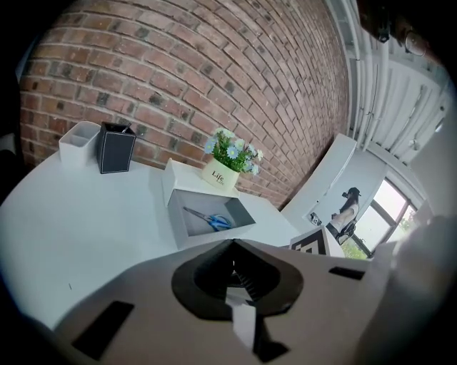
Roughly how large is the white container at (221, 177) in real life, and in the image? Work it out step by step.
True size ≈ 11.3 cm
Edge pixels: (205, 166), (234, 184)
Size in the image = √((234 - 205)² + (184 - 166)²) = 34 px
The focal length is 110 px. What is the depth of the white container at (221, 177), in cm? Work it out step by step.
Depth = focal length × true size / size in the image = 110 × 11.3 / 34 = 36.6 cm
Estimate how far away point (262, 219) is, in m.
0.519
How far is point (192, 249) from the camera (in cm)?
7.6
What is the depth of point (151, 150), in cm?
33.2
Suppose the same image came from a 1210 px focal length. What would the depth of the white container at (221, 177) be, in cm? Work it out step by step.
Depth = focal length × true size / size in the image = 1210 × 11.3 / 34 = 402.1 cm
